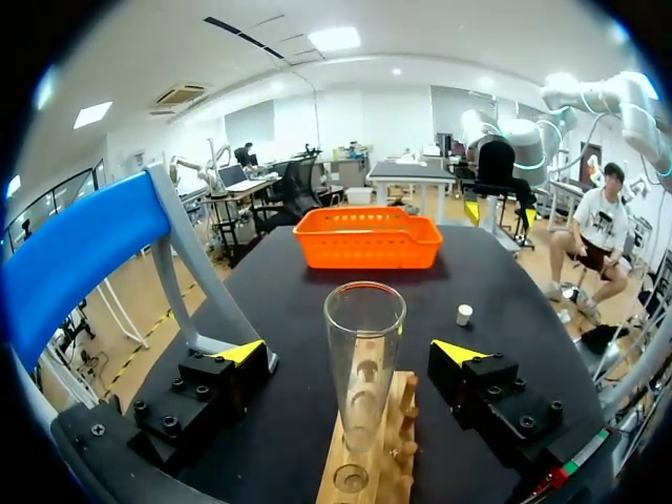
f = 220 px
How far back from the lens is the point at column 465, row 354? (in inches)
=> 3.2
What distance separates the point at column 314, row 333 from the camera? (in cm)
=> 31.5
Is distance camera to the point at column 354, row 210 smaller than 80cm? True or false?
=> True
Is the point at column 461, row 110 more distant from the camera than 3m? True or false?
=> True
